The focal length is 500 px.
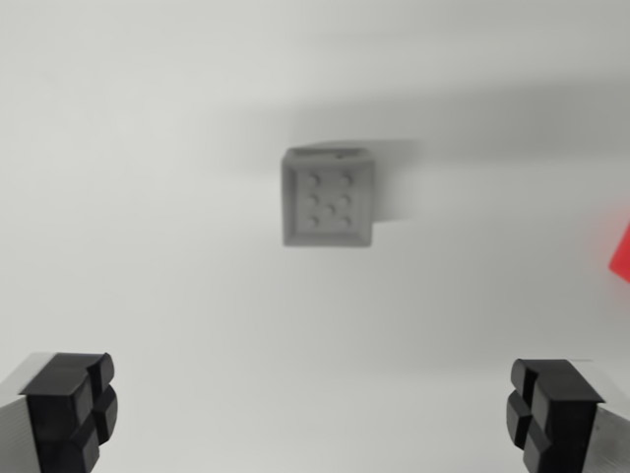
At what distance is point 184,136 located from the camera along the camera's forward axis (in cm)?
33.7

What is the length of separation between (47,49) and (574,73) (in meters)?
0.338

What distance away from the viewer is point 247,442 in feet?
1.346

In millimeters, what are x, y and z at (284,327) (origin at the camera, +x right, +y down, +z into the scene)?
(-28, 68, 378)

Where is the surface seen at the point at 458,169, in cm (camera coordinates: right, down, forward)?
(9.2, -4.6, 34.0)

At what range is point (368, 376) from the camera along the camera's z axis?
390mm

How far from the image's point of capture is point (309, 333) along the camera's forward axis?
1.244ft

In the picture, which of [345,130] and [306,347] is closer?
[345,130]

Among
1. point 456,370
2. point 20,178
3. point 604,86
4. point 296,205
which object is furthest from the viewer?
point 456,370

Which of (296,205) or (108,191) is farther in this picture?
(108,191)

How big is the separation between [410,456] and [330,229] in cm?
22.3

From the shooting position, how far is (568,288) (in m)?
0.365

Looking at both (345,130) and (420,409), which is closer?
(345,130)

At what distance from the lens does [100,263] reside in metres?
0.365

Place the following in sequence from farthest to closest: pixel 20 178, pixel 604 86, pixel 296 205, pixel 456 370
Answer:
pixel 456 370 > pixel 20 178 > pixel 604 86 > pixel 296 205

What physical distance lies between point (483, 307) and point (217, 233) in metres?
0.203

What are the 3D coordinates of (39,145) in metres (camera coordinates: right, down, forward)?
(-0.192, -0.063, 0.341)

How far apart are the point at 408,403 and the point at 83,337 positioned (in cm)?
25.7

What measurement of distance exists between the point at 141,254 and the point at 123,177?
0.185 feet

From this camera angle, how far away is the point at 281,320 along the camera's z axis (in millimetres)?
376

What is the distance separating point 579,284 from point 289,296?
21.0 cm

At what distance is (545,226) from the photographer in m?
0.351

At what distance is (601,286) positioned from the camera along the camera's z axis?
14.31 inches
